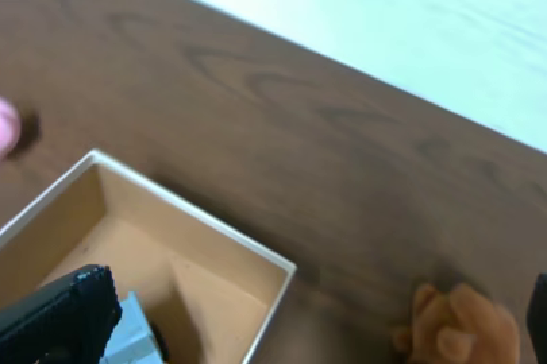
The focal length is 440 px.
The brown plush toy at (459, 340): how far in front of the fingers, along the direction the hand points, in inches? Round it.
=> Approx. 7 inches.
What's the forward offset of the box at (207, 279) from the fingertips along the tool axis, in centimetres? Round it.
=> Approx. 24 centimetres.
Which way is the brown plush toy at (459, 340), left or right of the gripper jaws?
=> Right.
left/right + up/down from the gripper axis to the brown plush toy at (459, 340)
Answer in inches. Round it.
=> 5 inches right and 9 inches down.
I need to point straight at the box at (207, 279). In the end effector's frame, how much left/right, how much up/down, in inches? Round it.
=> 4 inches left and 8 inches down.
